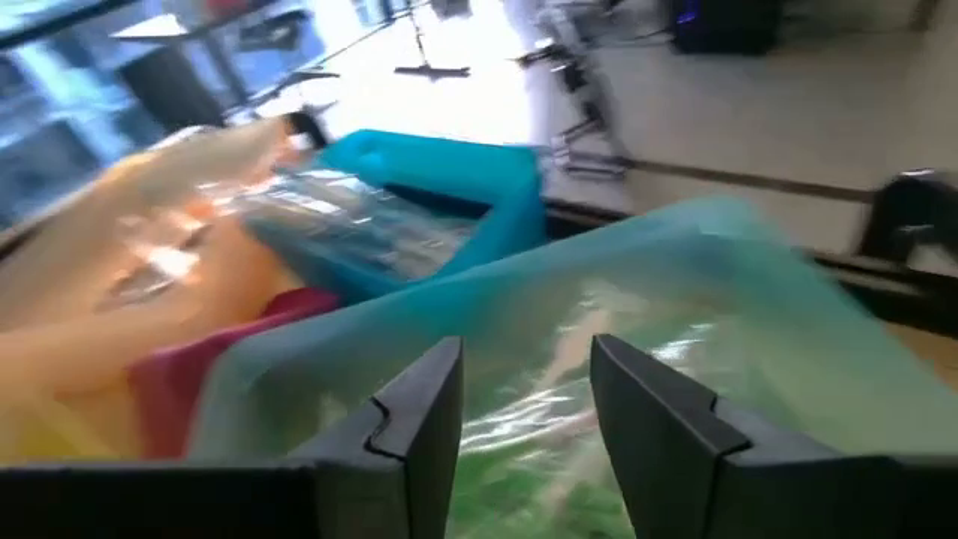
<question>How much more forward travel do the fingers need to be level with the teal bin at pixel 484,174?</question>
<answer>Close to 240 mm.</answer>
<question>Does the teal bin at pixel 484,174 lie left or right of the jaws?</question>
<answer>Pretty sure it's left.</answer>
